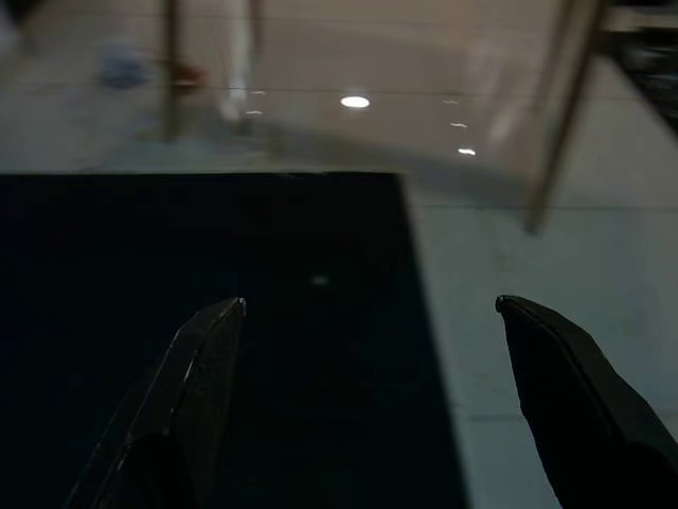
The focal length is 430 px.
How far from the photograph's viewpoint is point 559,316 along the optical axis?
93 millimetres

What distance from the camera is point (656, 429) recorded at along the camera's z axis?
0.067 metres

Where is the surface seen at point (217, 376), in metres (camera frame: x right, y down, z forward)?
(-0.025, 0.025, 0.087)

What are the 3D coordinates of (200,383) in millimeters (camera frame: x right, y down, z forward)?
(-25, 24, 78)

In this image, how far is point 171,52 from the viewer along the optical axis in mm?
1012

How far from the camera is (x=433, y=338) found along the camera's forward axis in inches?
34.39

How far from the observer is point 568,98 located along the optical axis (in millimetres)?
874

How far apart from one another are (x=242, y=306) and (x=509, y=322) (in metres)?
0.068

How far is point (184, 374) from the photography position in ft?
0.244

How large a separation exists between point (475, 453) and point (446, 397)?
104 millimetres

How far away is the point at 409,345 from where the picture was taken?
863 millimetres

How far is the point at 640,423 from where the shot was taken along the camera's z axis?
6.7 cm

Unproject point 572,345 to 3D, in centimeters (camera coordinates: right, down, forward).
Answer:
(4.4, 1.8, 8.2)

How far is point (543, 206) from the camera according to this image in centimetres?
99.7
